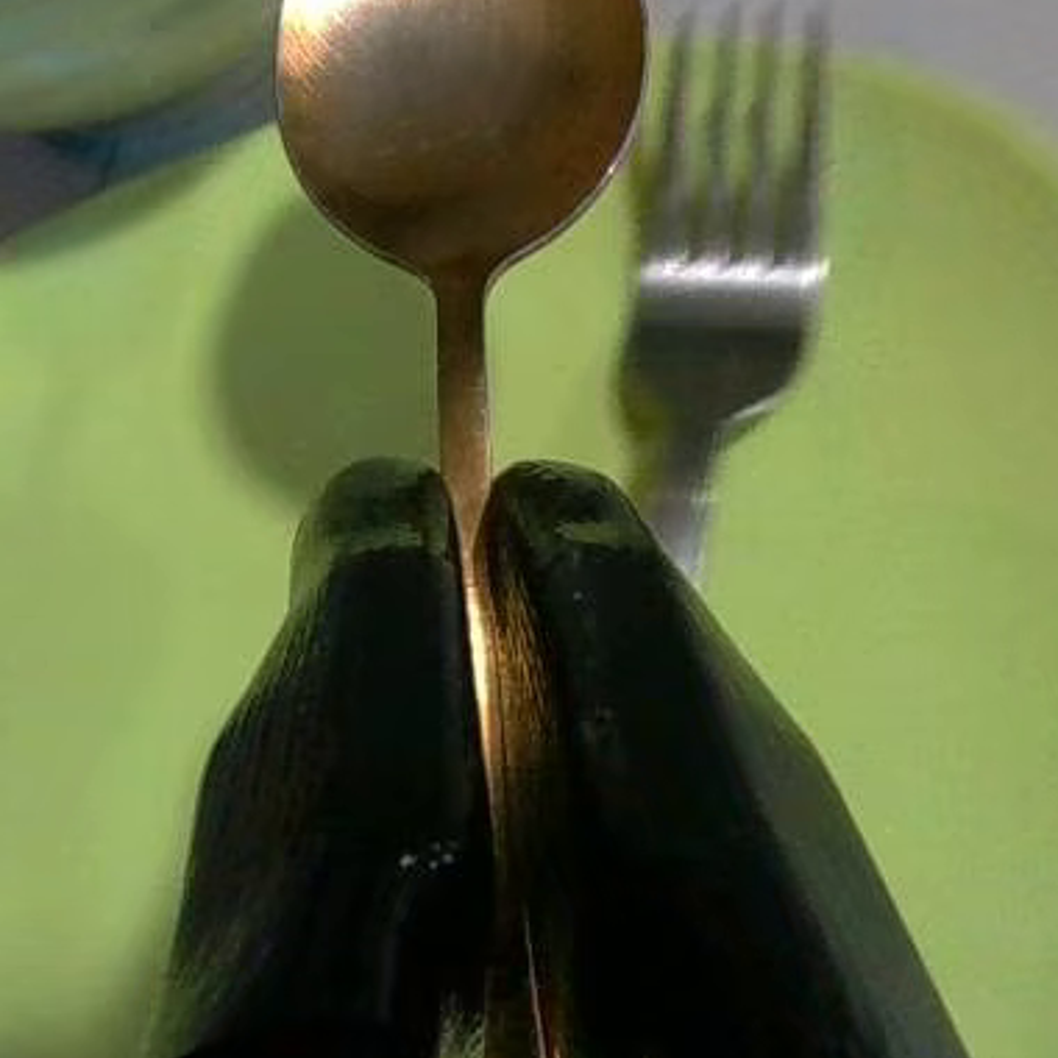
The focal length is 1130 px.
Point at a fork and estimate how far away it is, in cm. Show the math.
Pixel: (736, 265)
Opposite edges: (639, 276), (817, 303)
Span in the image = √((817 − 639)² + (303 − 276)²) = 180 px
Actual span ≈ 2.3 cm
Distance from the camera = focal length × actual span ÷ span in the image = 1130 × 2.3 ÷ 180 = 14.4 cm
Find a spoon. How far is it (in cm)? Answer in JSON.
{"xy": [463, 15], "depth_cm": 12.3}
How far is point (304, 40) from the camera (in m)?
0.124
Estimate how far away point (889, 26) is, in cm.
17.1
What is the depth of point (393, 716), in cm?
6.5
